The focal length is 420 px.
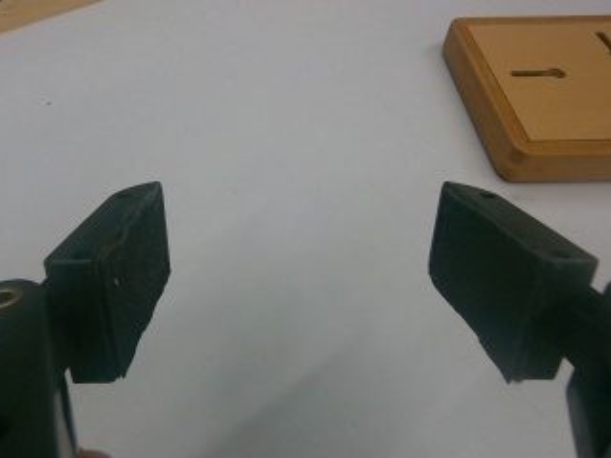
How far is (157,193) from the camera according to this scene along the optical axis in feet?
0.32

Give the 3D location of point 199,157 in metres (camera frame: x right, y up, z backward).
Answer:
(-0.057, 0.038, -0.217)

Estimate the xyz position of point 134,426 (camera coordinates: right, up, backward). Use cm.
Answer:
(-6.0, -6.9, -14.0)

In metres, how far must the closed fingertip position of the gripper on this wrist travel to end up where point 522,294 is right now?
0.05

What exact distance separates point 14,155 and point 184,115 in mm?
94

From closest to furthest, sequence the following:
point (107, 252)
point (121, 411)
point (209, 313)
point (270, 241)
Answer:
point (107, 252), point (121, 411), point (209, 313), point (270, 241)

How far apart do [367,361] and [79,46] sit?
0.27 meters

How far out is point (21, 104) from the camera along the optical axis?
236 mm

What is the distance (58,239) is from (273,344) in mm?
111

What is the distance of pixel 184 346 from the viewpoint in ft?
0.52

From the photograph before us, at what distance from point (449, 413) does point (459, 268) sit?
0.255 feet

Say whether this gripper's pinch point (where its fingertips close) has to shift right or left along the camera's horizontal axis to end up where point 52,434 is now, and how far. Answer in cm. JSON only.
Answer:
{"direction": "left", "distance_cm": 2.7}

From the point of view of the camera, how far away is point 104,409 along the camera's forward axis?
0.14 metres

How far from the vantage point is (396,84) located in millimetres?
260

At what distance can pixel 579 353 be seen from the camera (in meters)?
0.07

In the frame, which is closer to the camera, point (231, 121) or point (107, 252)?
point (107, 252)

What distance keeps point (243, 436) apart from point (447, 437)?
7.0 centimetres

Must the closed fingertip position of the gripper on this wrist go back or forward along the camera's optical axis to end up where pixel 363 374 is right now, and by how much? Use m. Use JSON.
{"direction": "forward", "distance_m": 0.049}

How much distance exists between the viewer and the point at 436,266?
0.11m

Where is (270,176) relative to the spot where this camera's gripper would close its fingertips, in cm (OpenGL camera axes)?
(-1.5, 2.2, -10.4)

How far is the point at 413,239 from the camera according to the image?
194mm

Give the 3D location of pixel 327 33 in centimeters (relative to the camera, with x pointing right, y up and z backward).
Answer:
(1.5, 13.7, -29.1)

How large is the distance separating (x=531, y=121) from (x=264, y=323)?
0.17m

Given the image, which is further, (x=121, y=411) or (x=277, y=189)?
(x=277, y=189)

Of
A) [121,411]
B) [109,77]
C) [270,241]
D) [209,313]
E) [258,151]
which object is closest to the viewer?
[121,411]

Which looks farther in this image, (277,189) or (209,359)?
(277,189)

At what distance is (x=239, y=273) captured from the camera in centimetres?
17.8
